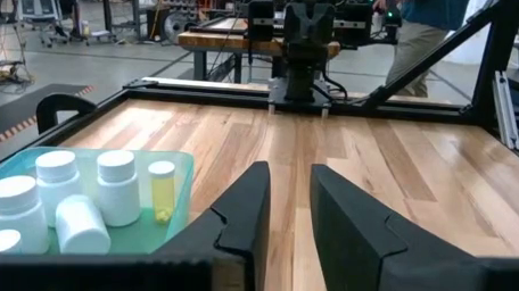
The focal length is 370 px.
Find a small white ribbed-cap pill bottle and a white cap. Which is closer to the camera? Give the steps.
Small white ribbed-cap pill bottle: pixel (83, 239), depth: about 31.6 cm
White cap: pixel (56, 166), depth: about 35.6 cm
Depths: 31.6 < 35.6
Closer: small white ribbed-cap pill bottle
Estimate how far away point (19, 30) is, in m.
5.338
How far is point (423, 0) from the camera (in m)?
1.727
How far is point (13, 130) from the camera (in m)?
2.702
